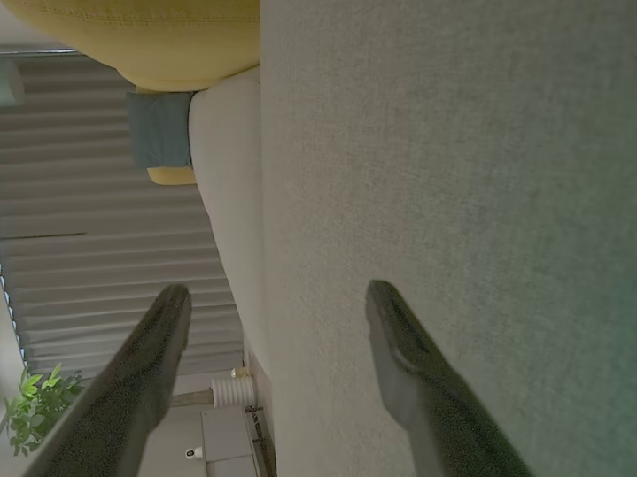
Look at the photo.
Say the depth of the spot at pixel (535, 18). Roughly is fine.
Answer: 11 cm
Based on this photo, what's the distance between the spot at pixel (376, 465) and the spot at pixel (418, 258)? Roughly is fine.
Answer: 11 cm
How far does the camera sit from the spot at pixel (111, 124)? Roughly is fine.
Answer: 347 cm
